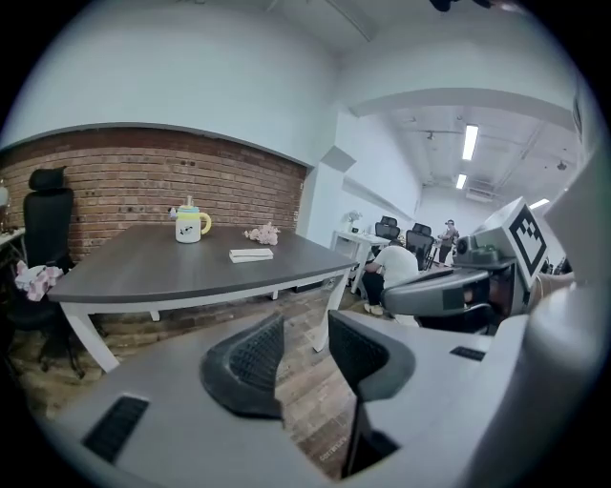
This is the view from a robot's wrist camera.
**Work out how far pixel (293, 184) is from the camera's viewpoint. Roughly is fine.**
Approximately 141 cm.

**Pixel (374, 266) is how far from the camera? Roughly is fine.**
Approximately 140 cm.

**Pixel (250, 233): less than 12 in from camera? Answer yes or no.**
No.

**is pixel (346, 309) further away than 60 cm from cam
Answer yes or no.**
Yes.

